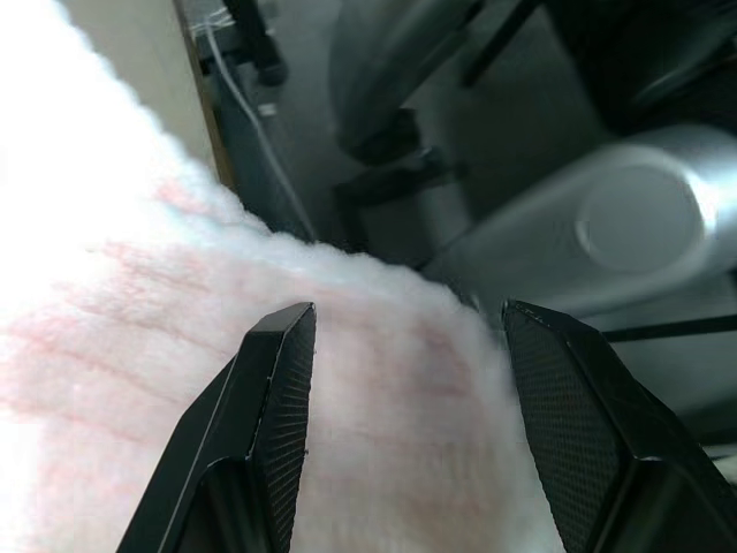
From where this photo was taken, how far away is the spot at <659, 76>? 22.6 centimetres
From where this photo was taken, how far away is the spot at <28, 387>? 11.1 centimetres
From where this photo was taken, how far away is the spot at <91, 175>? 12.5 centimetres
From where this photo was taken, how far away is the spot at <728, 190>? 20.3 centimetres
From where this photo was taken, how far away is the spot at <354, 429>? 10.3 centimetres
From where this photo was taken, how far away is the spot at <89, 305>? 11.5 centimetres
